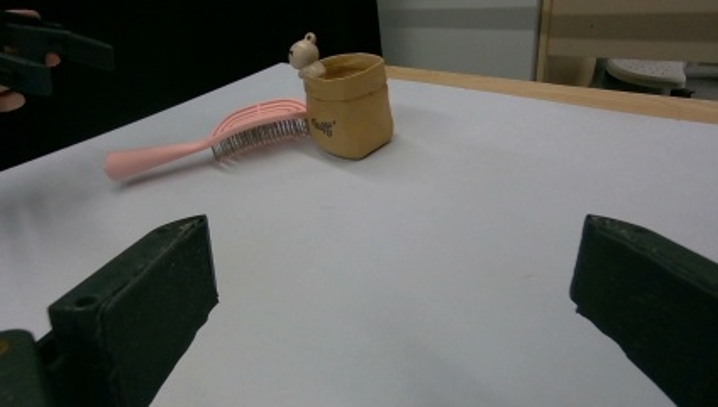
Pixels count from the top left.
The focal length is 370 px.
- Set the gripper width for the pouch at 346,105: how wide is it?
- 7.4 centimeters
